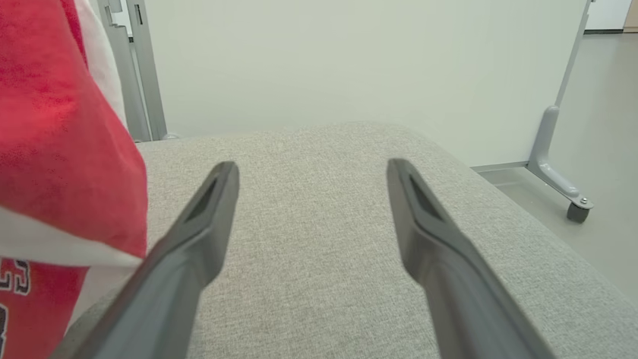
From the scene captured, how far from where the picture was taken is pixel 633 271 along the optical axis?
849 mm

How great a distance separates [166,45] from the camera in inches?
27.13

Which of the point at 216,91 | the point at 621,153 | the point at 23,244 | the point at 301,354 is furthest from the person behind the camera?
the point at 621,153

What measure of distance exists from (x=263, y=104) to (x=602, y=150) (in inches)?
46.08

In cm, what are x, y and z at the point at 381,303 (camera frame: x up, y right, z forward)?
(-8.6, 4.3, 27.5)

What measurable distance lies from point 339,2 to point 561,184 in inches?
29.60

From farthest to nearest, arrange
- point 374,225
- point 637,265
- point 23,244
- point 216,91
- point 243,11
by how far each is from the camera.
point 637,265
point 216,91
point 243,11
point 374,225
point 23,244

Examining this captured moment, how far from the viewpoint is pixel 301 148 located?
468mm

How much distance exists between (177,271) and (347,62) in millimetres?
777

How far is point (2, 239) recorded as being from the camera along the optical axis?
0.309ft

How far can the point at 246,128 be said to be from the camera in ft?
2.69

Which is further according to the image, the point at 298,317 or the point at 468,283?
the point at 298,317

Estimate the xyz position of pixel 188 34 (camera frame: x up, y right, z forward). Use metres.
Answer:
(0.279, -0.252, 0.688)

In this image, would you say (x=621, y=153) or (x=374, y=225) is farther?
(x=621, y=153)

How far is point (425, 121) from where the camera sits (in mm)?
925

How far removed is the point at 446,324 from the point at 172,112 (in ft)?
2.57

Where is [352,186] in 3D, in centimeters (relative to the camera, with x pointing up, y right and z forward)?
(-0.7, 3.4, 39.8)

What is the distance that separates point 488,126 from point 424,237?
3.282 feet

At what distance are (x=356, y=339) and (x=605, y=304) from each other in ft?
0.64

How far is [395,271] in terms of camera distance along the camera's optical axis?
11.80 inches

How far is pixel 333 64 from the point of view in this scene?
791mm

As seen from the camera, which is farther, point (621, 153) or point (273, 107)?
point (621, 153)

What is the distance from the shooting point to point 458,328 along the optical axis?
68 mm
